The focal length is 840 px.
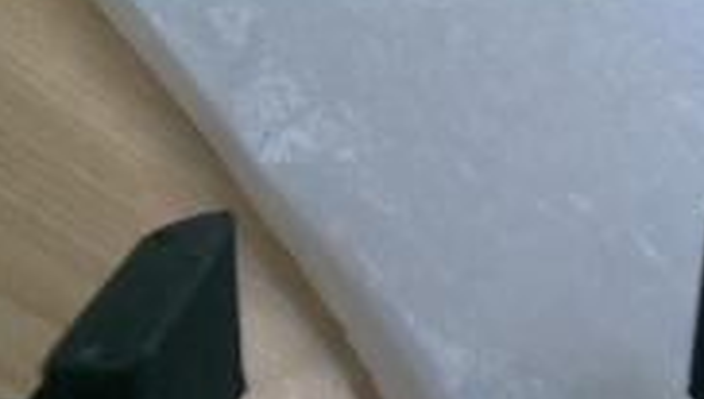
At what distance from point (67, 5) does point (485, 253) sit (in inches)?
3.81

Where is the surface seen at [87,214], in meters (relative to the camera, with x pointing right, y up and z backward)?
(-0.045, -0.003, -0.145)

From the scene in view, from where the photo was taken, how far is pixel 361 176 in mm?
148

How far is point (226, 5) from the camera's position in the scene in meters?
0.167

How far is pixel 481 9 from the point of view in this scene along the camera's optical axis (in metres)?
0.171

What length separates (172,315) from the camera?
7.5cm

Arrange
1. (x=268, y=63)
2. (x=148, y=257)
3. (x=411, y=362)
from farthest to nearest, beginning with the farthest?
1. (x=268, y=63)
2. (x=411, y=362)
3. (x=148, y=257)

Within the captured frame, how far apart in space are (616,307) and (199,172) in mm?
76

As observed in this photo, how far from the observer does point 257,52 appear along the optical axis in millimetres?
161

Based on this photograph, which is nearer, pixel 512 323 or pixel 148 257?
pixel 148 257

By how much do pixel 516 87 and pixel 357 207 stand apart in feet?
0.135

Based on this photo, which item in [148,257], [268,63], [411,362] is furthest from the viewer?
[268,63]

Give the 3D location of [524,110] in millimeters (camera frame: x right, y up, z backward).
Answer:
(33, 17, -157)

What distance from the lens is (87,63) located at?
0.535 feet

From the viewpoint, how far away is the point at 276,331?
13.4 centimetres

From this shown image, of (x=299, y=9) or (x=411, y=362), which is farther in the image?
(x=299, y=9)

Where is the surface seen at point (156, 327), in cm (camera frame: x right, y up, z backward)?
(-1.7, -1.1, -7.2)

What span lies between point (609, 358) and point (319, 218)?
5.3 centimetres

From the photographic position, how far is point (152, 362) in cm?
6.9

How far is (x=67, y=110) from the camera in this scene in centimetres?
15.7

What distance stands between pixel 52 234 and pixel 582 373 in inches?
3.54

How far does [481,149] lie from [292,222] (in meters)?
0.037
